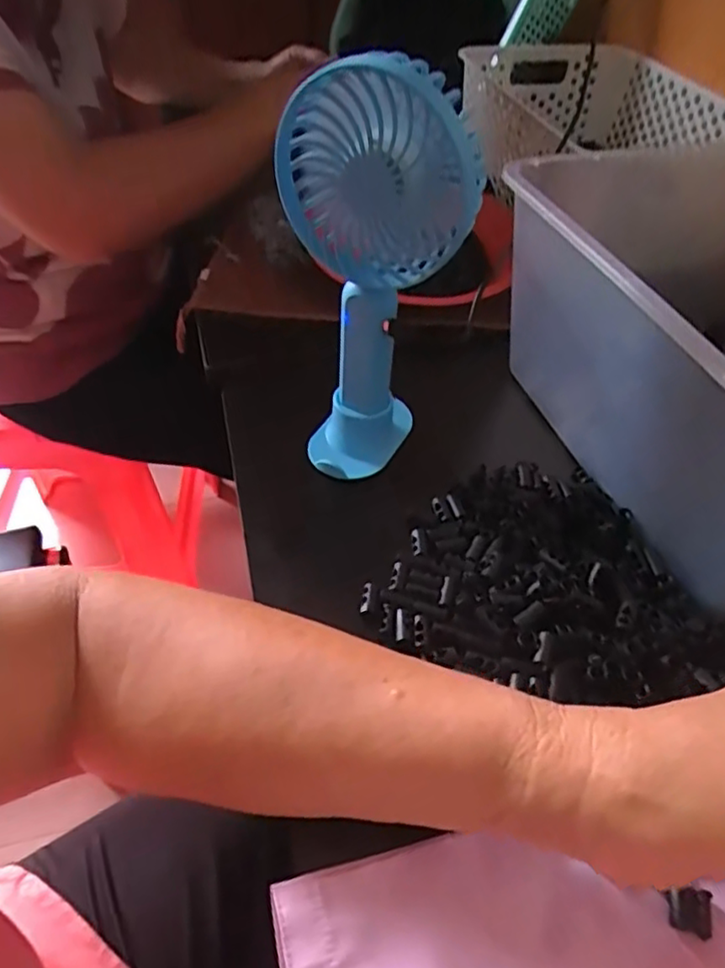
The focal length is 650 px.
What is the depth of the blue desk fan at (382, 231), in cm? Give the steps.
Edge pixels: (345, 56), (390, 460)
Physical size ≈ 22.8 cm
Size in the image = √((390 − 345)² + (460 − 56)²) = 406 px
Depth = focal length × physical size / size in the image = 650 × 22.8 / 406 = 36.5 cm
